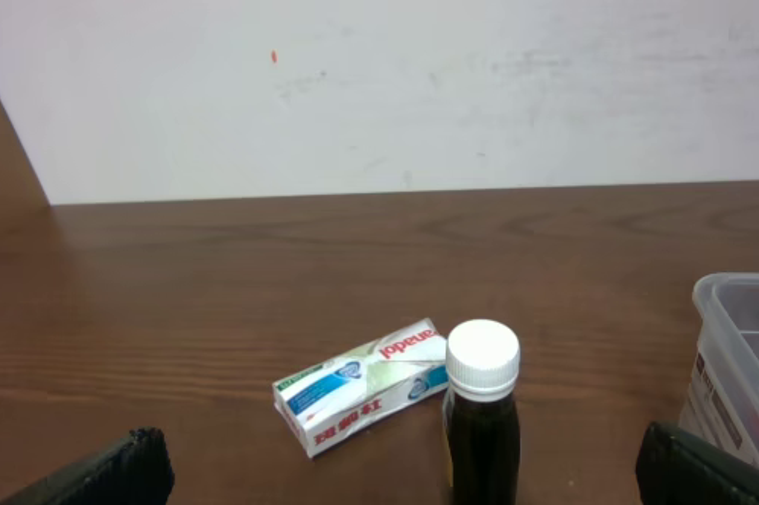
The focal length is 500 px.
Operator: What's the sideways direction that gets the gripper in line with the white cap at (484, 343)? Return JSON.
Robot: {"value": "right"}
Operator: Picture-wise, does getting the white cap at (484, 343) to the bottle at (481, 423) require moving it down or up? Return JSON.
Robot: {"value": "down"}
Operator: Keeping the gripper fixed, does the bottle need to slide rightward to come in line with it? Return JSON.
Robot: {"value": false}
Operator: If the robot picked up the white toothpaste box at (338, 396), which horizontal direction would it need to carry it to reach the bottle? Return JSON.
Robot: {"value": "right"}
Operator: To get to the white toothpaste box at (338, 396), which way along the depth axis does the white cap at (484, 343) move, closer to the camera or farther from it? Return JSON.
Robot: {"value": "farther"}
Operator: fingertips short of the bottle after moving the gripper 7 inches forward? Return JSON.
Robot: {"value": false}
